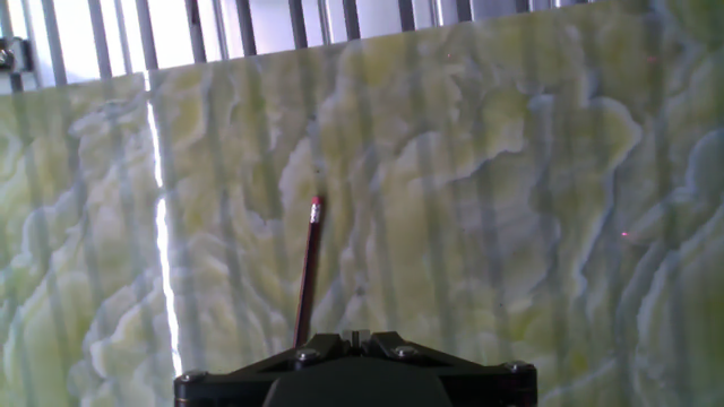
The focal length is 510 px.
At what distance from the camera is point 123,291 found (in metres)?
0.415

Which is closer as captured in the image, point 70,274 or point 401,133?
point 401,133

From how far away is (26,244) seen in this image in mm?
424

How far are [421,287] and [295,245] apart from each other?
10.0 centimetres

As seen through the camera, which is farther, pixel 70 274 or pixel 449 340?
pixel 70 274

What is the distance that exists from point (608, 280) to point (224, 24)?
336mm

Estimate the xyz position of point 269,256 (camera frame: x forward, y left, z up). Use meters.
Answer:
(0.395, 0.074, -0.045)

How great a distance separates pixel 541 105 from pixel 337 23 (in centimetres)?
15.7

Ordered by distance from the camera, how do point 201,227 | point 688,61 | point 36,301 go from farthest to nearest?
point 36,301, point 201,227, point 688,61

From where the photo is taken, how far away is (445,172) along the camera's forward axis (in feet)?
1.216

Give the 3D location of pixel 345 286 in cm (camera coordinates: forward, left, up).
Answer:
(38.9, 1.5, -6.7)

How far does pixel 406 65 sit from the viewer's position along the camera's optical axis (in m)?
0.368

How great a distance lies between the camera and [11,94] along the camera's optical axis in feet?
1.362

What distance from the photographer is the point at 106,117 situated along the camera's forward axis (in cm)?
40.5

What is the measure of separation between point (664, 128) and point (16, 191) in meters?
0.496

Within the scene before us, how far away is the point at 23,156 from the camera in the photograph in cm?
41.8

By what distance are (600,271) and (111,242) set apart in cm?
37.4

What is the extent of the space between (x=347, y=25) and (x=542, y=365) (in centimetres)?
28.5

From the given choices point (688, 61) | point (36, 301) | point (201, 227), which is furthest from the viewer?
point (36, 301)

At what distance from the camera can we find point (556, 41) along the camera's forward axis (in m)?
0.353

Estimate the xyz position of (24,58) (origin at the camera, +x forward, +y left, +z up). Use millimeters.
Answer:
(411, 274, 113)

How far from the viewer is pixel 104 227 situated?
413mm

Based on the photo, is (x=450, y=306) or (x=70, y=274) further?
(x=70, y=274)
